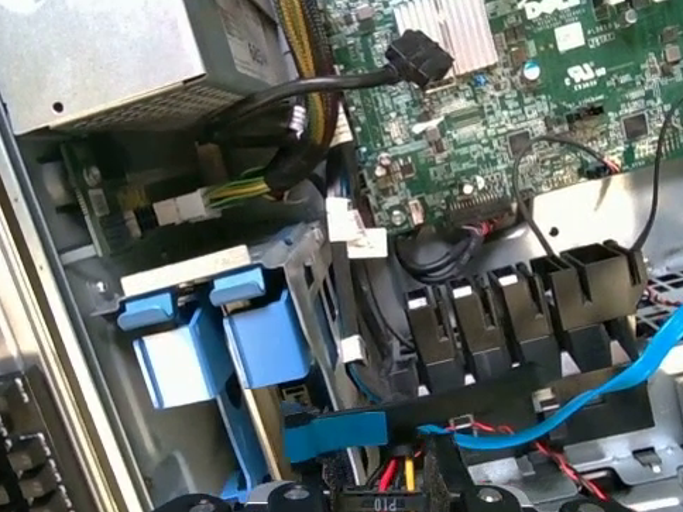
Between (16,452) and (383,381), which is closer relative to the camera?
(383,381)

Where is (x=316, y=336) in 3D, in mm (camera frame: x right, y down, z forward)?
(-9, 28, 197)

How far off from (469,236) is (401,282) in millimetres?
49

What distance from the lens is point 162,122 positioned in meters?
0.21

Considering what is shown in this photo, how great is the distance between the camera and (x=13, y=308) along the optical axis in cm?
36.4

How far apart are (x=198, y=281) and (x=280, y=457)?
68 millimetres

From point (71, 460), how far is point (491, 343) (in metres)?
0.30

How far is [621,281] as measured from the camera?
23.1cm

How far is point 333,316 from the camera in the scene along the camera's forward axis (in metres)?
0.24

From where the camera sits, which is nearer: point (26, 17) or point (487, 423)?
point (26, 17)

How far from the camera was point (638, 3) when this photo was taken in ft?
0.86

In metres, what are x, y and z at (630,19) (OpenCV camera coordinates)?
(0.143, -0.118, 0.271)

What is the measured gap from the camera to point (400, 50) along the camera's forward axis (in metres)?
0.22

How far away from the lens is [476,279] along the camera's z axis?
0.845 feet

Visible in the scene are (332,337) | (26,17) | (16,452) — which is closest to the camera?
(26,17)

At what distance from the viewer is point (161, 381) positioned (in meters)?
0.19

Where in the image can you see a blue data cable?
(665, 337)

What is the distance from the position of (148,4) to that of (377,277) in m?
0.20
